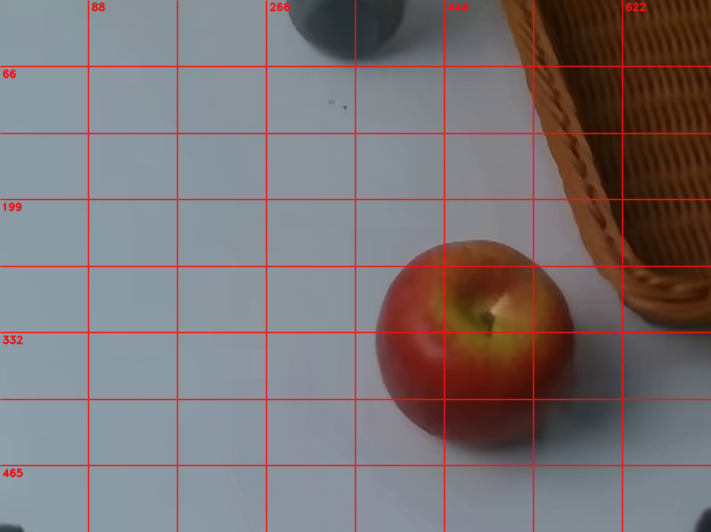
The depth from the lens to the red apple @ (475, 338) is 15.0in.
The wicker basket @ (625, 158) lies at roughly 19.4in from the camera.
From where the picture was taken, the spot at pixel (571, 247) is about 19.2in away.
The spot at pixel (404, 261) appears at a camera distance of 18.9in.
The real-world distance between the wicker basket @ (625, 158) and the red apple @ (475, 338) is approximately 6.3in.
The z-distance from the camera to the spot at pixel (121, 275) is 18.5in.
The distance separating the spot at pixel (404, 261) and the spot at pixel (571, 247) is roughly 3.2in.
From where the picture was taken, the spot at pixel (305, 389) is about 17.4in away.
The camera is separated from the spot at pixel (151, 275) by 18.5in.
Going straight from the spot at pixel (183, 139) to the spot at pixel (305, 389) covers 6.1in.
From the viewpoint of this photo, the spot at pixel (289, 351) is 17.8in away.
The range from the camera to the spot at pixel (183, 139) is 20.2in.
